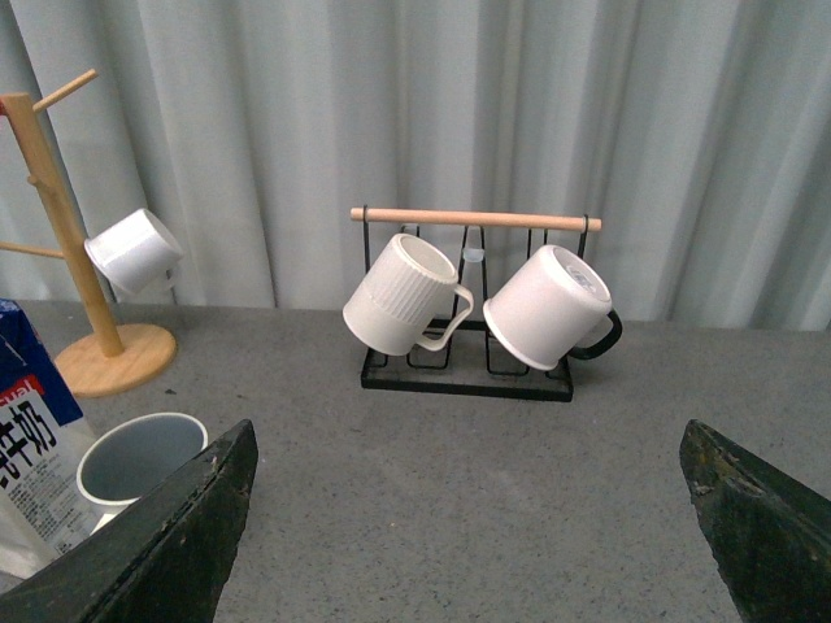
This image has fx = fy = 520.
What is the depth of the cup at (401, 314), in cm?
51.5
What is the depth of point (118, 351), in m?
0.593
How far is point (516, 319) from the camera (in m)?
0.479
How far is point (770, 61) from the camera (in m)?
0.549
